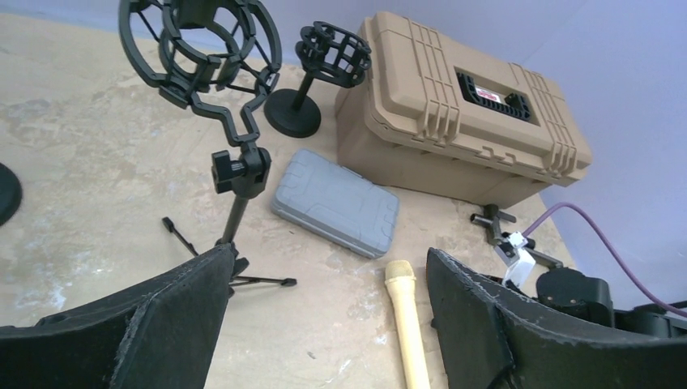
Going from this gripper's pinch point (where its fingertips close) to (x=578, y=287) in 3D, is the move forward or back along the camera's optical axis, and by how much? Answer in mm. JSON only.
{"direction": "forward", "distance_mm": 233}

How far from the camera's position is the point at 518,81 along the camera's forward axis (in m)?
0.633

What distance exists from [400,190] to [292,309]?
0.315 meters

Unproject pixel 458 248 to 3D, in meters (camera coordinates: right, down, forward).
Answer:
(0.210, 0.098, 0.670)

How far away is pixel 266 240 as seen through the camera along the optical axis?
51.7cm

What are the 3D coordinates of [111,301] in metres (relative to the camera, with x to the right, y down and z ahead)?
(-0.059, 0.026, 0.086)

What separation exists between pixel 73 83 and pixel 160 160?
17.4 centimetres

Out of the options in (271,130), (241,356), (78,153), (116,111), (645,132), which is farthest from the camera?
(645,132)

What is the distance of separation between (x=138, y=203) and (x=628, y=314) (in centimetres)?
62.4

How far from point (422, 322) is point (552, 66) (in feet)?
2.412

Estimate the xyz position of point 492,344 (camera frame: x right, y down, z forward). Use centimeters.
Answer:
(3.4, 3.5, 8.2)

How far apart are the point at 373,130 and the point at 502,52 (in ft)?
1.960

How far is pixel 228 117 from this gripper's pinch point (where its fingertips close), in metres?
0.114

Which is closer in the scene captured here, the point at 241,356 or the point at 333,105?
the point at 241,356

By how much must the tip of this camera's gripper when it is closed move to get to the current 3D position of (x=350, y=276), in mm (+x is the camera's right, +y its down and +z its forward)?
(10, 100, 398)

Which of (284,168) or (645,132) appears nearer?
(284,168)

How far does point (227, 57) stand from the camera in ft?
0.666

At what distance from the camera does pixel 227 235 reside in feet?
0.976

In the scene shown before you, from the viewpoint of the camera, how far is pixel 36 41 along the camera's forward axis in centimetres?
51.9

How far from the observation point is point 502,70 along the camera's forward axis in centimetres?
63.1

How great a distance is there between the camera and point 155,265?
43.8 cm

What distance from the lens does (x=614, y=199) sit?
2.466ft

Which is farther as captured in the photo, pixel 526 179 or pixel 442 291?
pixel 526 179

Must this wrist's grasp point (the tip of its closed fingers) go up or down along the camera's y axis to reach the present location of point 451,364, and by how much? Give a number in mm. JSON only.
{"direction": "down", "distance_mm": 30}

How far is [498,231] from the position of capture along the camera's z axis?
0.709m

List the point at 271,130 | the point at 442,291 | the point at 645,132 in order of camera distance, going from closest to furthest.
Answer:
the point at 442,291, the point at 271,130, the point at 645,132

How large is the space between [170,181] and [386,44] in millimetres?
376
